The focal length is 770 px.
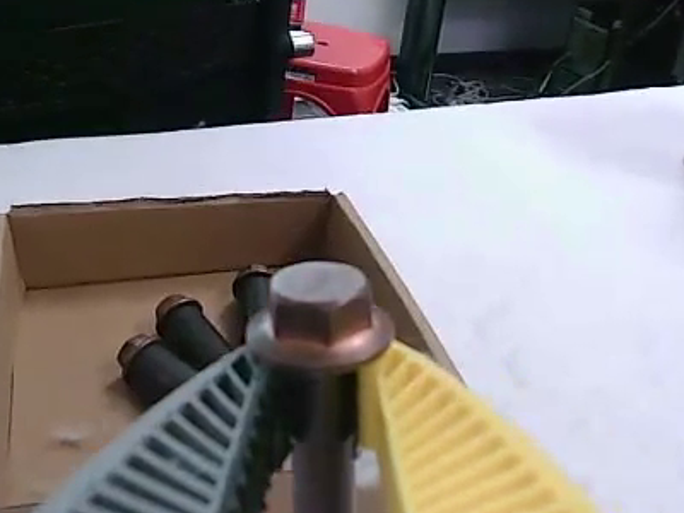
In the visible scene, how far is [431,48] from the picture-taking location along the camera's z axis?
2176 millimetres

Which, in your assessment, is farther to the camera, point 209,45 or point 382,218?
point 209,45

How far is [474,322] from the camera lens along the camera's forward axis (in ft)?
1.231

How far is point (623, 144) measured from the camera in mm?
585

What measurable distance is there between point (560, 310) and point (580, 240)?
0.079m

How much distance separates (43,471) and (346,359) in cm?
19.5

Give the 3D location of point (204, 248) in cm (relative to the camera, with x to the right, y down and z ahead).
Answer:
(-6.4, -0.4, 36.0)

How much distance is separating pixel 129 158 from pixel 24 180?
6.4 cm

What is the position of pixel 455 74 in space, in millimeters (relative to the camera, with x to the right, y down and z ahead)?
(356, -569, 2376)

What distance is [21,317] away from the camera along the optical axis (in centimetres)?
33.7

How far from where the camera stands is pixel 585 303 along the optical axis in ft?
1.306

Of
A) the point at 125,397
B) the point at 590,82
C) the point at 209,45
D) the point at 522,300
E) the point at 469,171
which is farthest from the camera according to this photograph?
the point at 590,82

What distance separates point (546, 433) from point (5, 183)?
1.077 ft

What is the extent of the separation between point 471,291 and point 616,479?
0.409 feet

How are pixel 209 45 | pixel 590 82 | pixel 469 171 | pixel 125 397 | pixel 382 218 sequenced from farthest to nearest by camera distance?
pixel 590 82 → pixel 209 45 → pixel 469 171 → pixel 382 218 → pixel 125 397

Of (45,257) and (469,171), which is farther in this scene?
(469,171)

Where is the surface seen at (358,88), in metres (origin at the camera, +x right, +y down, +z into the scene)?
(0.034, -0.356, 1.609)

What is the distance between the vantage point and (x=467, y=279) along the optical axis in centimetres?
40.7

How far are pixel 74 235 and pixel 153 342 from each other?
0.217 feet

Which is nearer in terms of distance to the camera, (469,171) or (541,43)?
(469,171)

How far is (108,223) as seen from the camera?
342mm

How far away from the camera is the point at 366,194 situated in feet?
1.571

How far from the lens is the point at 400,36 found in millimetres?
2273
